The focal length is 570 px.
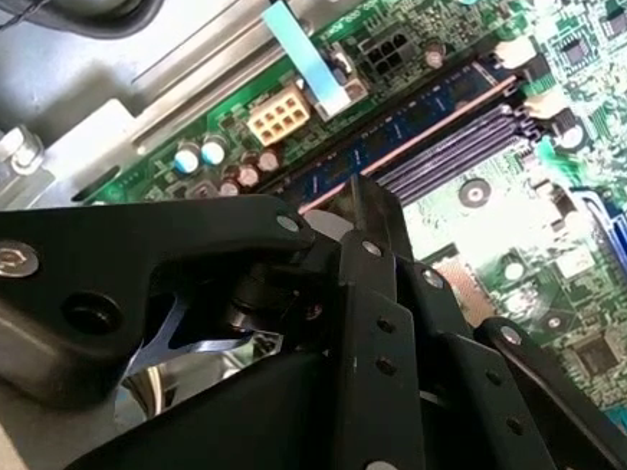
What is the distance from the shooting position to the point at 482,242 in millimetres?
220

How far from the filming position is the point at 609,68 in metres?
0.184

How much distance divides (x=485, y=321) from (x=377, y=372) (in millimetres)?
48

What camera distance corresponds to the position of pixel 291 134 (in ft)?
0.644

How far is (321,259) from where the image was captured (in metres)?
0.115

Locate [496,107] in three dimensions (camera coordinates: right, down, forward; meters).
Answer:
(0.061, -0.043, 0.186)

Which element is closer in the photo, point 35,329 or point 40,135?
point 35,329

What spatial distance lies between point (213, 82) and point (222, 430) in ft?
0.503

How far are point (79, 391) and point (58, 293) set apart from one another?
12mm

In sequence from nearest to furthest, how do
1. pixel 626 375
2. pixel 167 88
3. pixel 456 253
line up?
pixel 167 88 → pixel 456 253 → pixel 626 375

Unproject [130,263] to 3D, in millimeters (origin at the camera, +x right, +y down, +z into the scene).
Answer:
(-26, 4, 82)

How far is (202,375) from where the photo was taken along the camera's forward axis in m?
0.258

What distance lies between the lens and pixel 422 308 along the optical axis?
11.1 centimetres

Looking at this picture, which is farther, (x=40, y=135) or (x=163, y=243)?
(x=40, y=135)

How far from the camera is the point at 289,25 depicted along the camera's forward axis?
0.167m

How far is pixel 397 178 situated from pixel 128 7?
107 millimetres

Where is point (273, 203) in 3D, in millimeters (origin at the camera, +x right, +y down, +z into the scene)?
(-8, -7, 120)

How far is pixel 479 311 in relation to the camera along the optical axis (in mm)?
235

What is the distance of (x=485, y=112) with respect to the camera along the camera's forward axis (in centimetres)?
18.8

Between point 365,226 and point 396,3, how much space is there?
0.084 m

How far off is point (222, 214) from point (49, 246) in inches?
1.34

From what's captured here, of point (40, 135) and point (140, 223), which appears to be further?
point (40, 135)

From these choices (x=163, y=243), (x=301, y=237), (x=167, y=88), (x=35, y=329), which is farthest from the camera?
(x=167, y=88)
